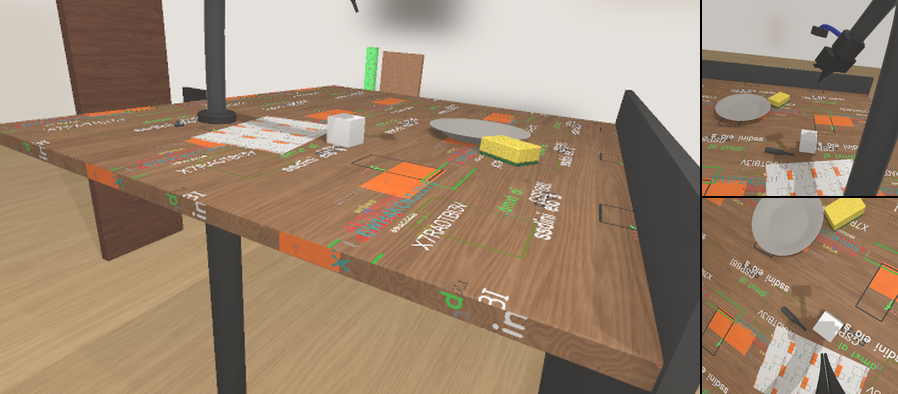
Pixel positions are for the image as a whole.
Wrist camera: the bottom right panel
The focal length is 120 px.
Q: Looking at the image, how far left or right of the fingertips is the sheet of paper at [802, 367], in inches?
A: Estimate: 1.4 in to the left.
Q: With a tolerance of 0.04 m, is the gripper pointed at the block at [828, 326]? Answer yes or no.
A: no
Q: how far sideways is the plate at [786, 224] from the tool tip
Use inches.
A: 3.2 in to the left, more or less.
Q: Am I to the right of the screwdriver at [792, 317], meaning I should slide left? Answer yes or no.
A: yes
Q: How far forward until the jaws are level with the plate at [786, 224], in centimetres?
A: 38.7 cm in the pointing direction.
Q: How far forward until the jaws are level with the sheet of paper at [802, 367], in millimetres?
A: 179 mm forward.
